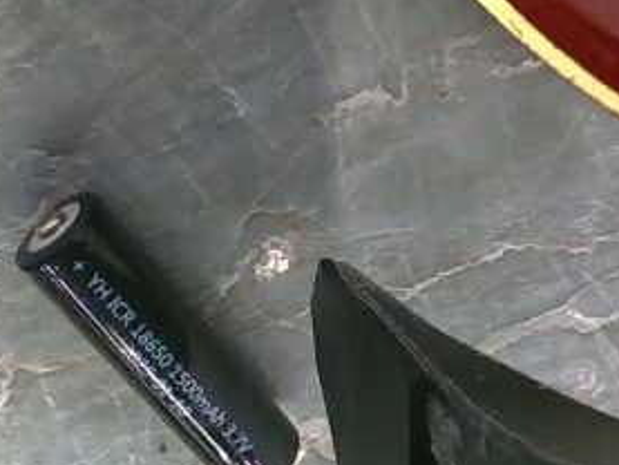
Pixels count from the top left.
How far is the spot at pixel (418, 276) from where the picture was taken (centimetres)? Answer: 17.7 centimetres from the camera.
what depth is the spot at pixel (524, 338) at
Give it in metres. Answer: Looks like 0.190 metres.
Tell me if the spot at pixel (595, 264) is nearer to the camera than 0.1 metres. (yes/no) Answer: no
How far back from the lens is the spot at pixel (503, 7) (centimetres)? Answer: Estimated at 12.6 centimetres.
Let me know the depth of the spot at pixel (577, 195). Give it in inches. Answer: Its depth is about 7.0 inches.
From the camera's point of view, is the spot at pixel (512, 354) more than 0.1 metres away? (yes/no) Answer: yes
